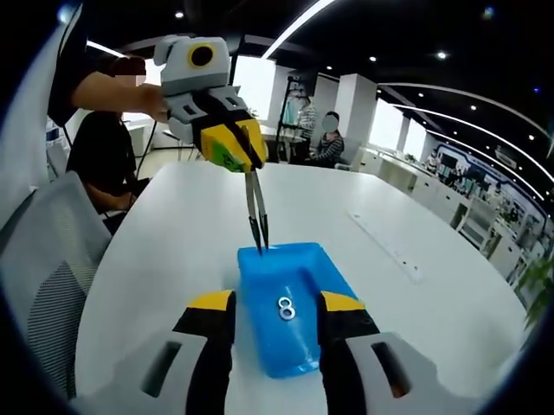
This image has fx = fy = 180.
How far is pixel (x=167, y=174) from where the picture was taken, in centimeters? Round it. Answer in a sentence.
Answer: The estimated depth of pixel (x=167, y=174) from the camera is 55 cm.
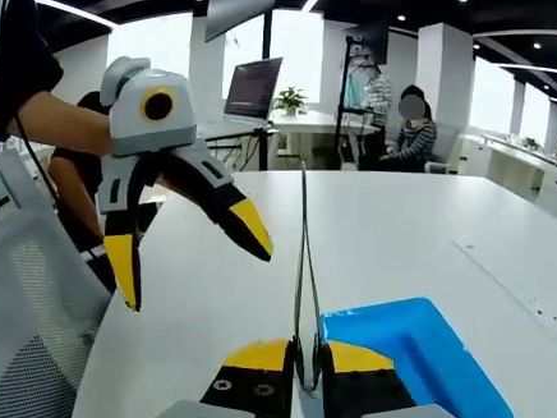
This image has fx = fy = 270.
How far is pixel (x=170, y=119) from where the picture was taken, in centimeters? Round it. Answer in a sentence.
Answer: The estimated depth of pixel (x=170, y=119) from the camera is 20 cm.
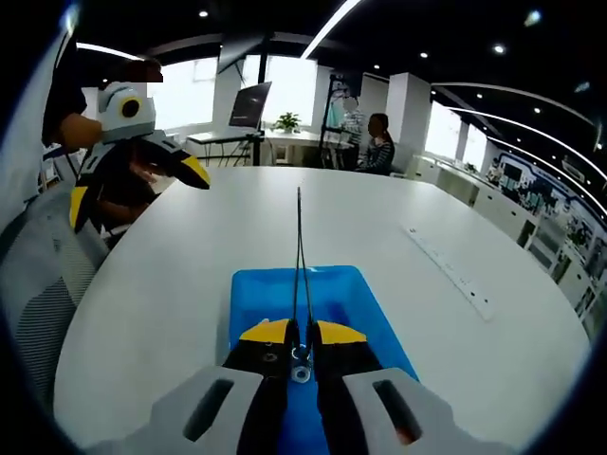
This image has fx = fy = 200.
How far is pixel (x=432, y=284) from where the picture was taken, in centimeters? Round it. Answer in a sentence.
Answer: The estimated depth of pixel (x=432, y=284) from the camera is 25 cm.
